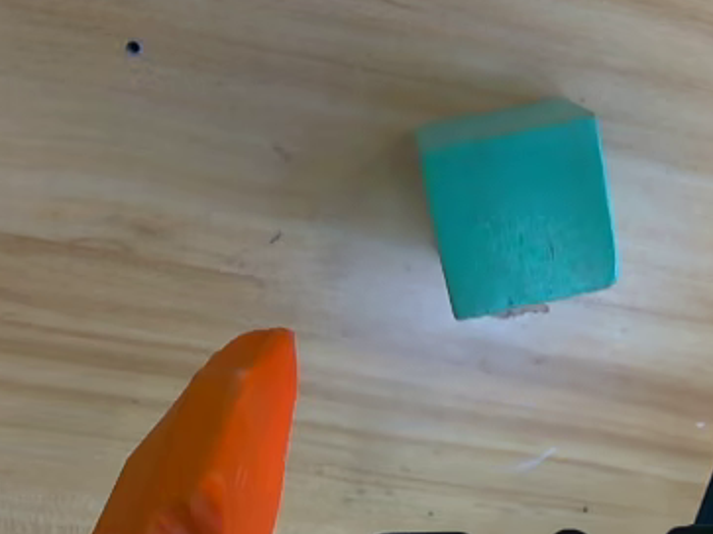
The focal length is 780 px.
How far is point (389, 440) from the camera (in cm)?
23.9
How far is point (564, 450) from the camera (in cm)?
24.6
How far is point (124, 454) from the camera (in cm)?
23.3
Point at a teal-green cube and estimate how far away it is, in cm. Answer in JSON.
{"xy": [515, 177], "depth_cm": 17.2}
